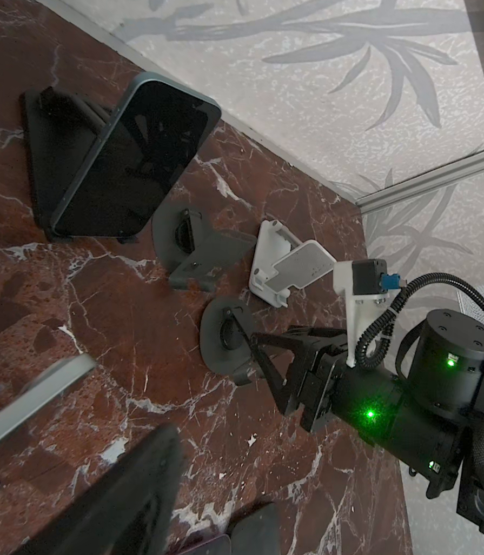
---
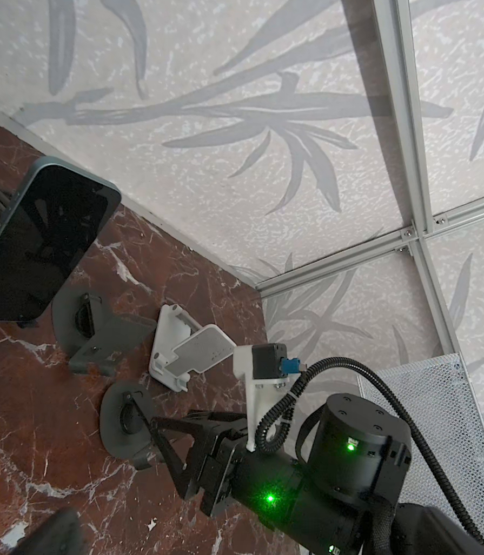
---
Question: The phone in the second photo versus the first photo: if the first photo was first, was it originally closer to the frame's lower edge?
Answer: no

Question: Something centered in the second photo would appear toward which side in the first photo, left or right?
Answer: right

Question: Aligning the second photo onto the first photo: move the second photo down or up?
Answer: up

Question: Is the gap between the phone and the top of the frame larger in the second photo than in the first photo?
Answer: yes

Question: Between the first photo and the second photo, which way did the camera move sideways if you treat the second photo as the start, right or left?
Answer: left

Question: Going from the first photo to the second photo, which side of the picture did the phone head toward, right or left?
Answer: left

